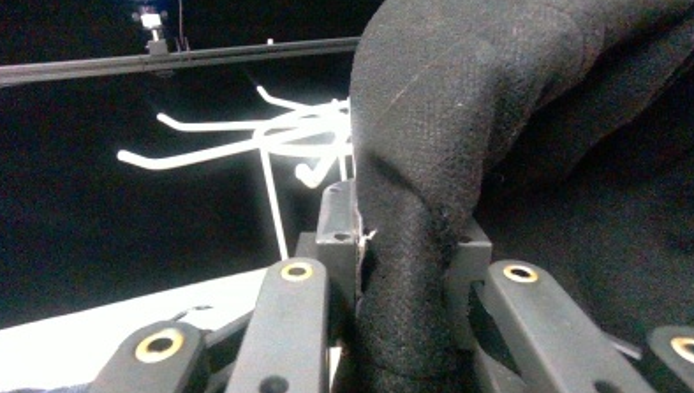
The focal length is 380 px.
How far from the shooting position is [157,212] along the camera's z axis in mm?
1264

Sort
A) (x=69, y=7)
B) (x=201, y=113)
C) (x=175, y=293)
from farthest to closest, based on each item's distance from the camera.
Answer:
(x=175, y=293) → (x=201, y=113) → (x=69, y=7)

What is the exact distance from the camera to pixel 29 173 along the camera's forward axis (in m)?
1.097

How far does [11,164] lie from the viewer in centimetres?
107.4

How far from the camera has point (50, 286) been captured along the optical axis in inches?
49.20

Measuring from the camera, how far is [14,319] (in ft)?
4.123

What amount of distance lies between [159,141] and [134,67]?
24.7cm

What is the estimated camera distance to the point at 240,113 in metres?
1.225

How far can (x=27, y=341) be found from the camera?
49.59 inches

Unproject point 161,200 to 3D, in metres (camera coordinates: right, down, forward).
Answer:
(-0.609, 0.011, 1.253)

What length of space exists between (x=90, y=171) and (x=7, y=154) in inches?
7.80

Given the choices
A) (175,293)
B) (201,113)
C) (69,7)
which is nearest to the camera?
(69,7)

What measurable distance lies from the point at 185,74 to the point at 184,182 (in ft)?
1.125

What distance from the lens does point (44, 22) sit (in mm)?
964

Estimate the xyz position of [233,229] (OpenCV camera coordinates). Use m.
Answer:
(-0.409, 0.120, 1.379)

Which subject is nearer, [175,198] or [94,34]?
[94,34]

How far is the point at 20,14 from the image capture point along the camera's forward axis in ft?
3.092

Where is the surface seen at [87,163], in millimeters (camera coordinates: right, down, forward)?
(-774, -100, 1135)

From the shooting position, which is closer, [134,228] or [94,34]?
[94,34]

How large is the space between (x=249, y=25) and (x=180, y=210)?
636 millimetres

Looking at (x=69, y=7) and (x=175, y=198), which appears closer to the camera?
(x=69, y=7)

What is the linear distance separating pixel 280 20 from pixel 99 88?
55.6 centimetres

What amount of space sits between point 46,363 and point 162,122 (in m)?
0.829
